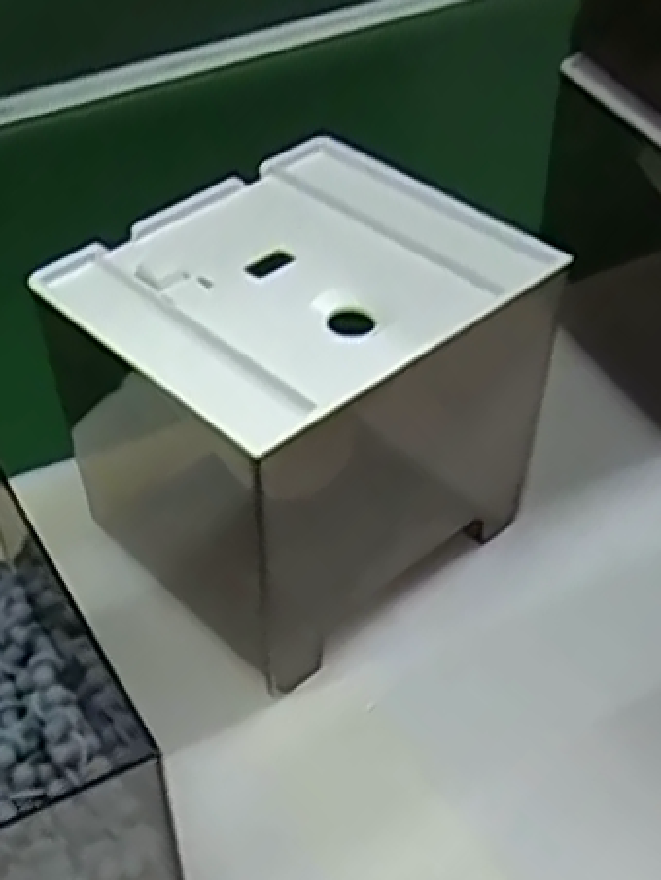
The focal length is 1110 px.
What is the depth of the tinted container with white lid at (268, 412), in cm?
46.7
